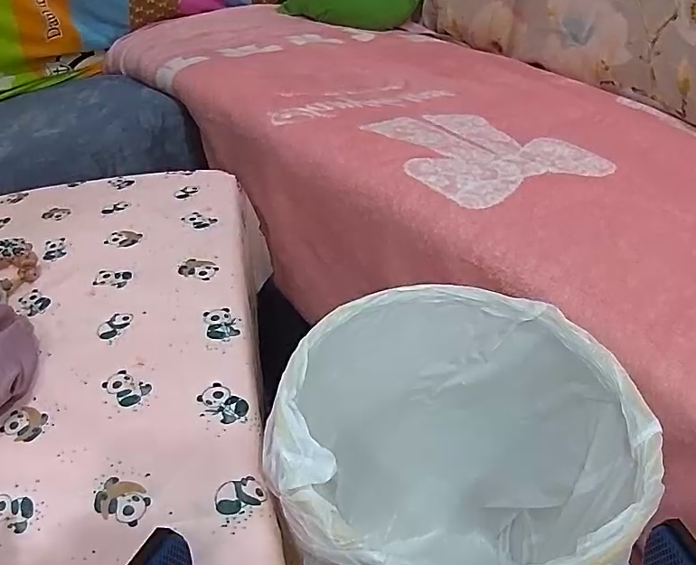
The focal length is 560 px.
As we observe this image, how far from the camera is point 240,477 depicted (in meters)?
0.294

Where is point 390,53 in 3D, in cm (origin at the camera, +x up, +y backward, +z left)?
(42.5, -97.6, -6.7)

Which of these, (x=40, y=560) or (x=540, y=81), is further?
(x=540, y=81)

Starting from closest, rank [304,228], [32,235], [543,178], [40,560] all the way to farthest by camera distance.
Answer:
[40,560] → [32,235] → [543,178] → [304,228]

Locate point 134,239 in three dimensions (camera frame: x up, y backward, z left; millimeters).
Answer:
(46, -500, 200)

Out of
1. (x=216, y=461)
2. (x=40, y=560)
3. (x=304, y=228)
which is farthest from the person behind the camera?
(x=304, y=228)

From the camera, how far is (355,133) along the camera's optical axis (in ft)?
1.986

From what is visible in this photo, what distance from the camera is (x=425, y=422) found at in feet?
1.563

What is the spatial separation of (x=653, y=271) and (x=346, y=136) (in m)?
0.345

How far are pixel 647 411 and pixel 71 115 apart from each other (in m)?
0.950

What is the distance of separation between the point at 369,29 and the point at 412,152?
2.618 feet

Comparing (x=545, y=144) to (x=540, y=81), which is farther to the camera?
(x=540, y=81)

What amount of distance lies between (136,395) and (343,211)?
0.962 ft

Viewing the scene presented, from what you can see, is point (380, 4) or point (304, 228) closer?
point (304, 228)

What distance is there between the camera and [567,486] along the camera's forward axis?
1.277 feet

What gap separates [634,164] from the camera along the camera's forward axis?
631 mm

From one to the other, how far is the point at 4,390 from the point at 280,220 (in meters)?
0.414

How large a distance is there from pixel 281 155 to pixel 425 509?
41.1 cm

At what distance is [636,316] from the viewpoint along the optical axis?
1.241 ft

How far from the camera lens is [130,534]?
25.9 centimetres

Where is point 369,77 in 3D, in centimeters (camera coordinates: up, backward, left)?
(32.0, -83.3, -2.5)

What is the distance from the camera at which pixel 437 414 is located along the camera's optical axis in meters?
0.471

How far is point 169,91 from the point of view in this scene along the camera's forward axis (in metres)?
0.897
